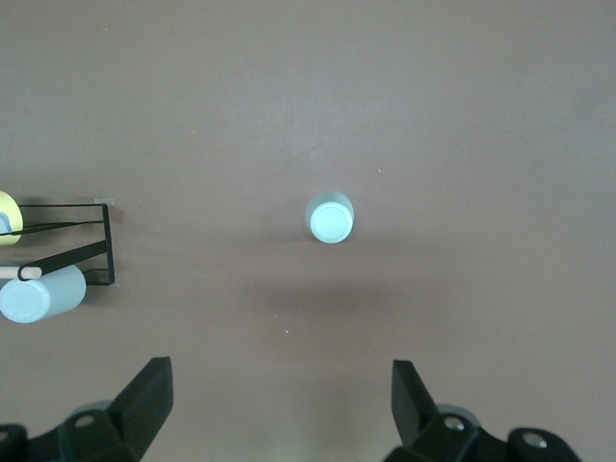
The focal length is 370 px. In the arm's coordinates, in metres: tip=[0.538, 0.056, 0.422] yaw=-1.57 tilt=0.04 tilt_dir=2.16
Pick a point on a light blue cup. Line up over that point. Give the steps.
Light blue cup: at (33, 300)
Spot straight below the gripper: (310, 232)
Error right in the image ~ -0.334 m
Error up in the image ~ -0.059 m
Image right, in the arm's axes = (cos(yaw), sin(yaw)) = (cos(-1.57), sin(-1.57)) = (0.001, -1.000)
Image up, in the arm's axes = (-sin(yaw), cos(yaw)) = (1.000, 0.001)
Move = error right * image right + error up * image up = -0.334 * (0.001, -1.000) + (-0.059) * (1.000, 0.001) = (-0.059, 0.334) m
Target = tip + move = (0.538, 0.056) + (-0.059, 0.334) = (0.479, 0.390) m
Length of the move = sqrt((-0.059)**2 + 0.334**2) = 0.339 m
Lined up already (within 0.02 m)? 0.339 >= 0.02, so no
